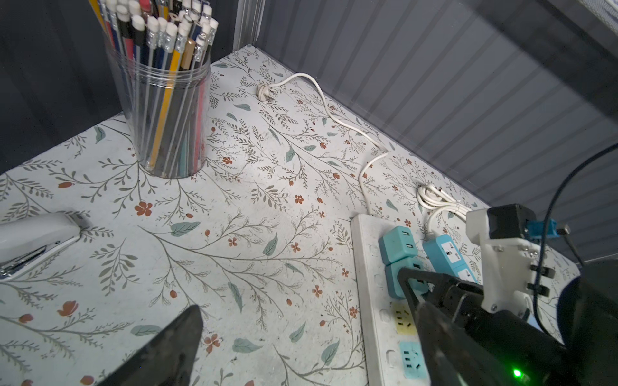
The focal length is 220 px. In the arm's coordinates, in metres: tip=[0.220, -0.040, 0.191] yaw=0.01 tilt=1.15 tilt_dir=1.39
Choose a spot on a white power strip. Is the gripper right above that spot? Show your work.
White power strip: pixel (387, 331)
Spot straight below the gripper: (241, 348)
Gap right in the picture ~ 0.172 m
Gap up in the picture ~ 0.015 m
Picture right, in the arm's axes = (cos(yaw), sin(yaw)) = (cos(0.01), sin(0.01)) = (1.000, 0.010)
Picture up, in the arm's axes = (-sin(yaw), cos(yaw)) = (-0.010, 1.000)
Move = gap right * picture right + gap up * picture up = 0.172 * (1.000, 0.010) + 0.015 * (-0.010, 1.000) = (0.172, 0.017) m
Target = tip + move = (0.220, -0.040) + (0.172, 0.017) = (0.392, -0.023) m
Length of the move = sqrt(0.172**2 + 0.017**2) = 0.173 m
Lined up (within 0.02 m)? 0.173 >= 0.02, so no
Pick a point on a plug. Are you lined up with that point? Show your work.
Plug: pixel (445, 258)
Spot straight below the gripper: (241, 348)
Gap right in the picture ~ 0.330 m
Gap up in the picture ~ 0.127 m
Picture right, in the arm's axes = (cos(yaw), sin(yaw)) = (cos(0.01), sin(0.01)) = (1.000, 0.010)
Picture up, in the arm's axes = (-sin(yaw), cos(yaw)) = (-0.010, 1.000)
Move = gap right * picture right + gap up * picture up = 0.330 * (1.000, 0.010) + 0.127 * (-0.010, 1.000) = (0.329, 0.130) m
Target = tip + move = (0.220, -0.040) + (0.329, 0.130) = (0.549, 0.090) m
Length of the move = sqrt(0.329**2 + 0.130**2) = 0.354 m
Lined up (within 0.02 m)? 0.354 >= 0.02, so no
